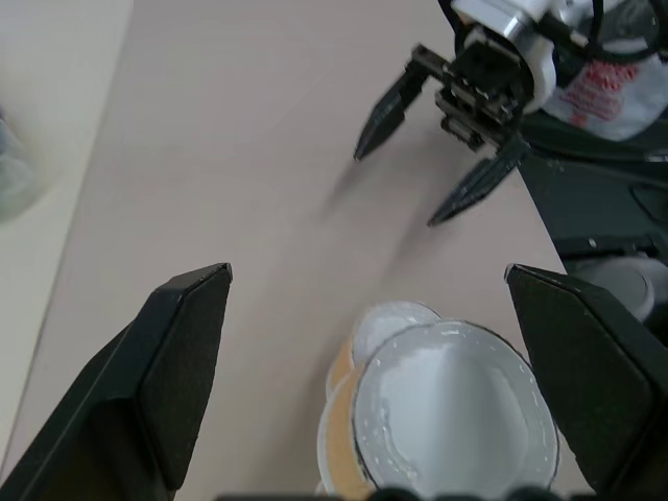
[request] Which of the spot at pixel (70, 234) and the spot at pixel (529, 24) is at the front, depth-wise?
a: the spot at pixel (529, 24)
b: the spot at pixel (70, 234)
[reply] a
[request] In this picture, how far from the camera is the spot at pixel (350, 287)?
a: 49.9 cm
b: 19.4 cm
c: 31.1 cm
[reply] c
[request] Check whether the distance from the camera to the spot at pixel (627, 350) exceeds 10 cm.
a: No
b: Yes
[reply] a
[request] From the spot at pixel (70, 234), how far is the spot at pixel (350, 287)?
a: 22.7 cm
b: 212.0 cm
c: 47.8 cm
d: 100.7 cm
[reply] a
[request] Distance, the spot at pixel (550, 354) to the spot at pixel (529, 24)?
a: 5.7 cm
b: 19.0 cm
c: 34.7 cm
d: 10.4 cm
[reply] b
[request] Where along the depth axis is the spot at pixel (203, 410), counting from the camera?
a: 3.8 cm
b: 8.0 cm
c: 1.8 cm
d: 0.8 cm
[reply] b
[request] Estimate depth: the spot at pixel (576, 137).
a: 149.4 cm
b: 77.8 cm
[reply] b
[request] What's the straight distance from the spot at pixel (576, 137) over to the spot at pixel (203, 410)?
a: 53.9 cm
b: 88.6 cm
[reply] b
